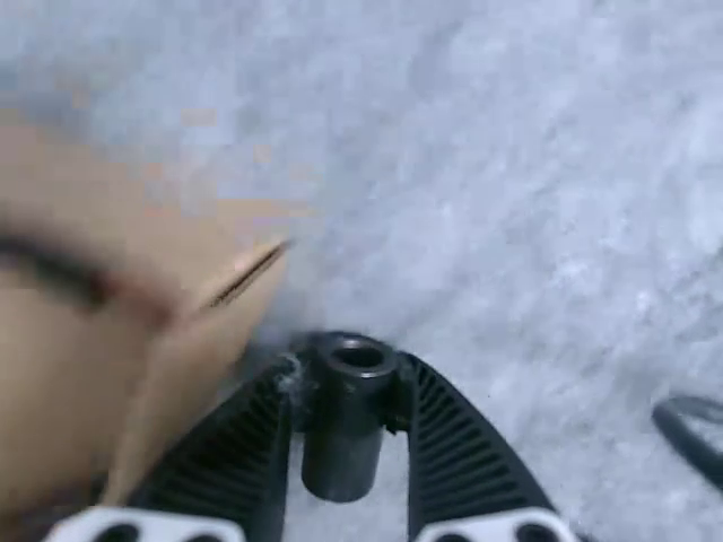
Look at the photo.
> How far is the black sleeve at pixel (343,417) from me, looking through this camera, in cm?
11.3 centimetres
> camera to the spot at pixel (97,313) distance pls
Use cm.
13.5 centimetres
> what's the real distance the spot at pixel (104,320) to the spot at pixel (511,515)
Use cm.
11.2 centimetres
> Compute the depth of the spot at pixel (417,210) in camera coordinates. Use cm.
12.2 centimetres
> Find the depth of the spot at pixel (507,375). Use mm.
131 millimetres
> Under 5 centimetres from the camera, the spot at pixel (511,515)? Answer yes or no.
No
